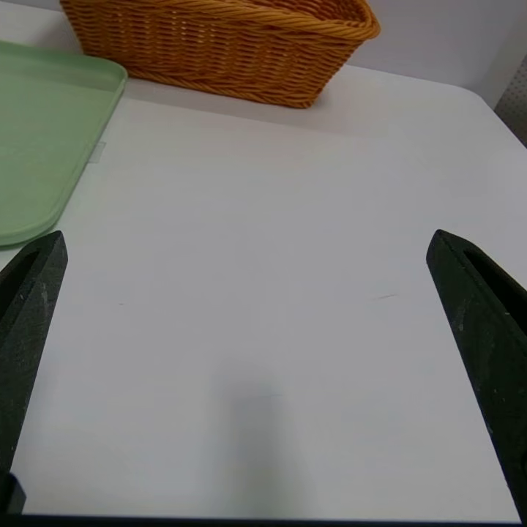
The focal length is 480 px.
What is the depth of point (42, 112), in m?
0.374
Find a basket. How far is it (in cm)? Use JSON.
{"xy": [257, 50], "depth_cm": 40.8}
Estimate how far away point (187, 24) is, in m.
0.394
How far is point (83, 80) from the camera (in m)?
0.429
